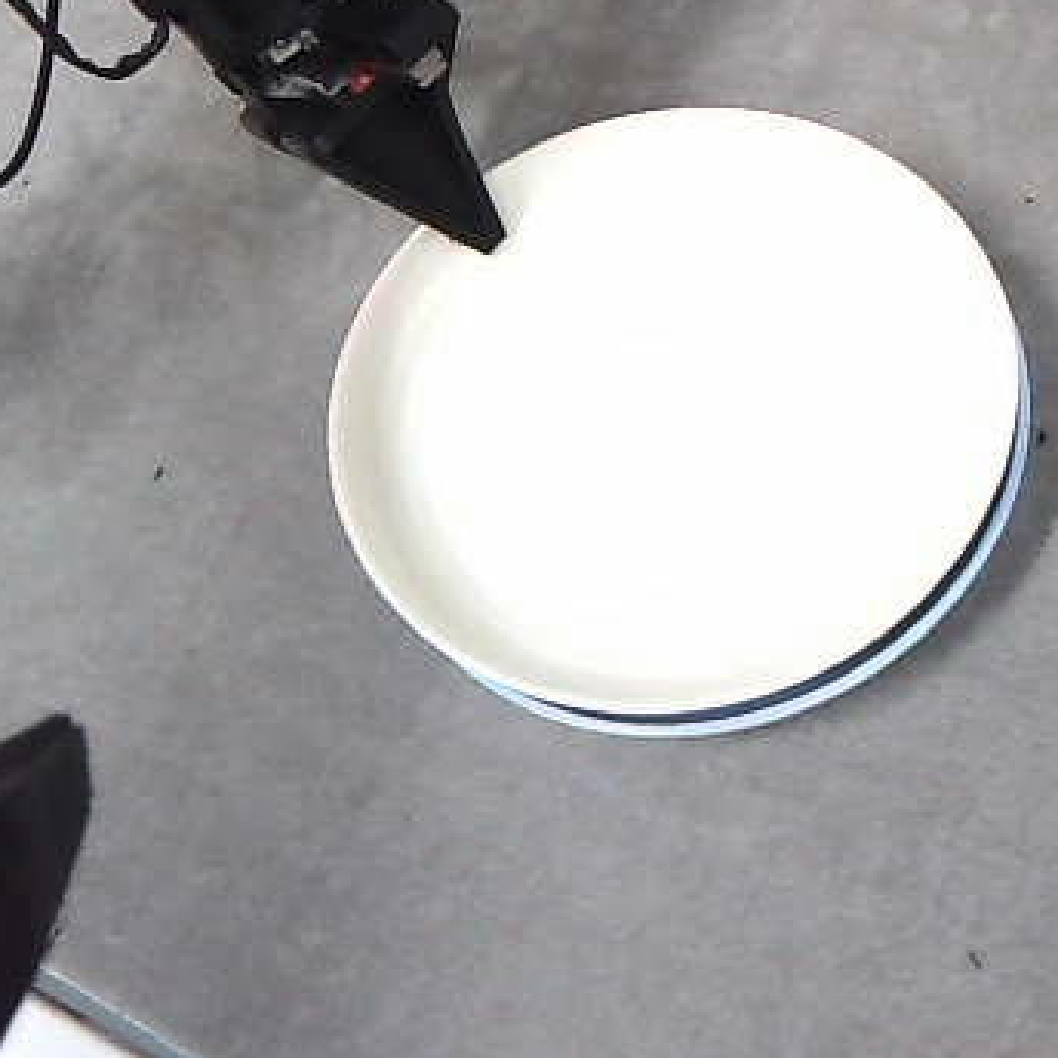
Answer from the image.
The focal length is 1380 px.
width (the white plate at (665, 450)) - 20 centimetres
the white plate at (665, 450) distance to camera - 43 centimetres
